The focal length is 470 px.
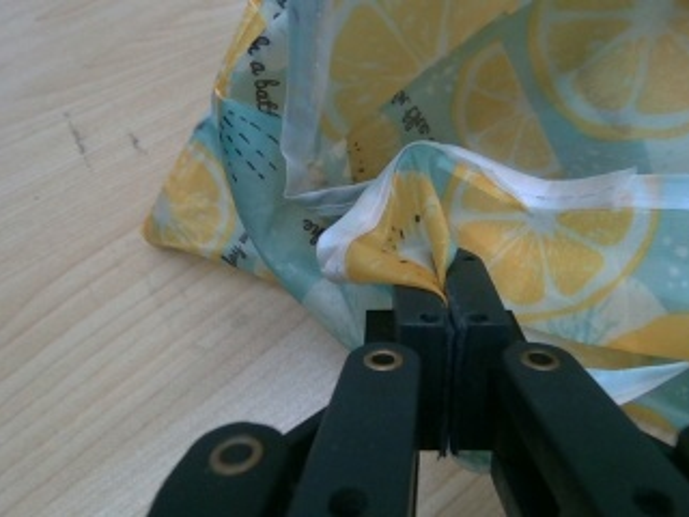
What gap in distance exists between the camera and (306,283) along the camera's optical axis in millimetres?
145

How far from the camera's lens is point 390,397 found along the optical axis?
63 mm

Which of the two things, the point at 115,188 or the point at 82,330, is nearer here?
the point at 82,330

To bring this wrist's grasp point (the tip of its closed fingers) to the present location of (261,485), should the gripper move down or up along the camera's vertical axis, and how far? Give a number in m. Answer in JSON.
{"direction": "down", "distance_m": 0.017}

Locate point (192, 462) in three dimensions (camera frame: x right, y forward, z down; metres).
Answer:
(-0.018, 0.056, 0.024)

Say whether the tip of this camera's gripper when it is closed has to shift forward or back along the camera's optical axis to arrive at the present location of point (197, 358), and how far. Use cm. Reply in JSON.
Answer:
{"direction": "forward", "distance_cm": 4.7}

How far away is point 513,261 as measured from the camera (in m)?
0.116

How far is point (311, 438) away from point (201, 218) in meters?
0.114

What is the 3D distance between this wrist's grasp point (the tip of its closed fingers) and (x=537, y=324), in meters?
0.030

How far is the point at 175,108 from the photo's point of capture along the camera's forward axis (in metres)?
0.216

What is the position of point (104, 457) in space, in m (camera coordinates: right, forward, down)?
(-0.073, 0.149, 0.061)

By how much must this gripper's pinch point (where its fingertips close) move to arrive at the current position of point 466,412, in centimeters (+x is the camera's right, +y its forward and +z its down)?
(0.1, -3.3, 1.9)

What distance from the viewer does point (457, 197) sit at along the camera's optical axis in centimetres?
12.0

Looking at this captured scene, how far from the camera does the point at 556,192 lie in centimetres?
13.1

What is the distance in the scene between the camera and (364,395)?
6.4 cm

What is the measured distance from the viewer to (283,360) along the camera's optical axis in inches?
6.06

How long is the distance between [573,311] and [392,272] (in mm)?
50

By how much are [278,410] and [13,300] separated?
0.363 ft

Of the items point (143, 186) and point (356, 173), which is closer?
point (356, 173)

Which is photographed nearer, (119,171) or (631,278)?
(631,278)

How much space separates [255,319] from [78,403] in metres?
0.062

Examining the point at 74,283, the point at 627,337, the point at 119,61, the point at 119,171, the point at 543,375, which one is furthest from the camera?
the point at 119,61

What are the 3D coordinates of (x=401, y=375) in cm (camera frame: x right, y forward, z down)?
(0.8, 6.8, 1.7)

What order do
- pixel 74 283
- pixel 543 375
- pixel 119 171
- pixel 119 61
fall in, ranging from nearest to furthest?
pixel 543 375 → pixel 74 283 → pixel 119 171 → pixel 119 61

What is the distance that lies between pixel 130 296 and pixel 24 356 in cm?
3.9

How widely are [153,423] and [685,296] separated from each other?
0.532 ft

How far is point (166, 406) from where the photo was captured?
153 mm
